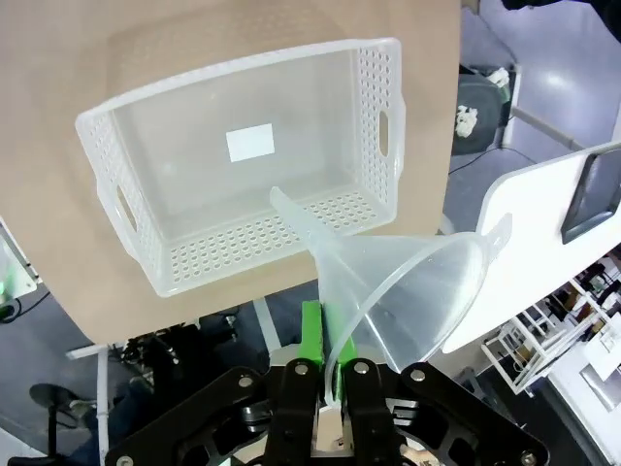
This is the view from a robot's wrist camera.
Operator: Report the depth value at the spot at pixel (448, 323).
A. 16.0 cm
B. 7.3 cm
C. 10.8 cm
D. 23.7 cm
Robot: A
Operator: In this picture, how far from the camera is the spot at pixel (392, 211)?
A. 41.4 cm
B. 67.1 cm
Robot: A
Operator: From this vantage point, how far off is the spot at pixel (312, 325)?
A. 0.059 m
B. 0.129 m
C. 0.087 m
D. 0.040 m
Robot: B
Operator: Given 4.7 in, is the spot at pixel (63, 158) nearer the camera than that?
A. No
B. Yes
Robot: A
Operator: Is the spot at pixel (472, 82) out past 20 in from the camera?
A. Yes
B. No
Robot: A
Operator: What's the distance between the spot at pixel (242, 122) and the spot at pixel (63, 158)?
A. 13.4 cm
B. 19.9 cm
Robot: B
